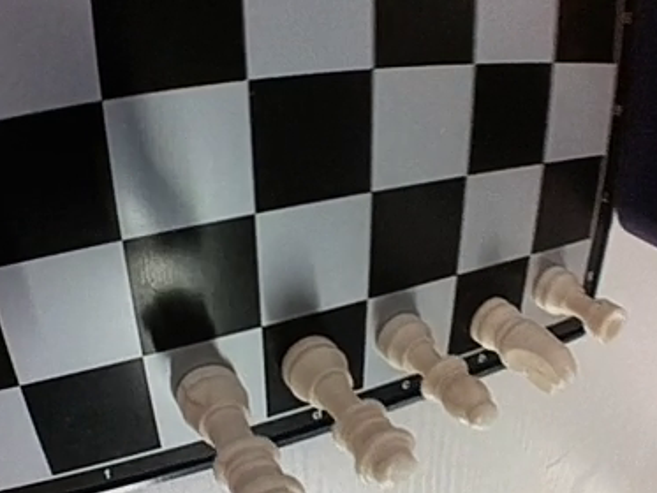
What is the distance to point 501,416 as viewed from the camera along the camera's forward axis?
25.2 centimetres

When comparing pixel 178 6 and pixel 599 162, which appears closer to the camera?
pixel 178 6

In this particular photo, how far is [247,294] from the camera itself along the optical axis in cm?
14.8

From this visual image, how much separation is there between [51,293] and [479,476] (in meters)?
0.219

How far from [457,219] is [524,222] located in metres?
0.029

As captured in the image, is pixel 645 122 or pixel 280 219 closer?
pixel 280 219

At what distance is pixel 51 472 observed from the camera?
0.141 metres

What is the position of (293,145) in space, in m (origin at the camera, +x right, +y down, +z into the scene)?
(-0.008, -0.023, 0.138)

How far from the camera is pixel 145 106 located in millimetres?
118

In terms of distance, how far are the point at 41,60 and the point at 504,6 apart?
117 mm

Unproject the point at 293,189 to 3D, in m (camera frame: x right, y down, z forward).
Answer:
(-0.008, -0.014, 0.142)

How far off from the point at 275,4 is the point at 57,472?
0.130m

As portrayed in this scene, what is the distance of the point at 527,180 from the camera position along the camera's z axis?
7.01 inches

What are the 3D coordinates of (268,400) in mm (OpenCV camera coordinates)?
(-17, 43, 165)

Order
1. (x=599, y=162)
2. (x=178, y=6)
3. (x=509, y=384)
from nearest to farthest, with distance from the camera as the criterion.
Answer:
(x=178, y=6) < (x=599, y=162) < (x=509, y=384)

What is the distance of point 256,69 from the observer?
12.6cm

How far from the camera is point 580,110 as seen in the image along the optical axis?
0.586ft

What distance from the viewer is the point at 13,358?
4.90 inches

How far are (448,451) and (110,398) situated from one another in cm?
15.6

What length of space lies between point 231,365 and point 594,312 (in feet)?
0.377

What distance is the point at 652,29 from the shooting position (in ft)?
0.638

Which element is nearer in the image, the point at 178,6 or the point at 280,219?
the point at 178,6

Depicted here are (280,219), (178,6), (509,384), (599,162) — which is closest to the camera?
(178,6)
